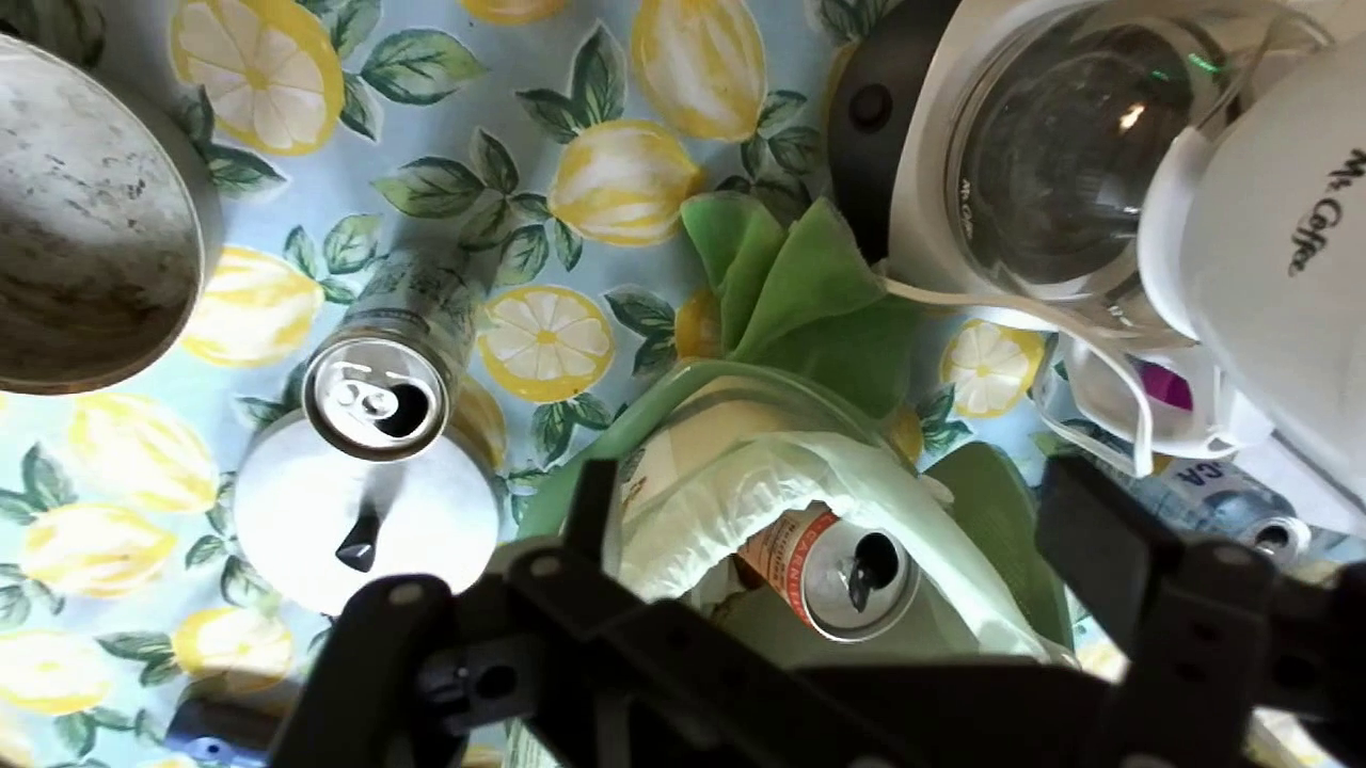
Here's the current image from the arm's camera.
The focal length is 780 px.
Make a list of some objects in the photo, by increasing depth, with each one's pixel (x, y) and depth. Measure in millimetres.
1. white plastic bag: [673, 539], 288 mm
2. soda can: [382, 386], 303 mm
3. soda can: [846, 581], 310 mm
4. round metal pan: [111, 224], 400 mm
5. white coffee maker: [1031, 163], 405 mm
6. green cloth: [803, 300], 425 mm
7. metal pot lid: [320, 523], 465 mm

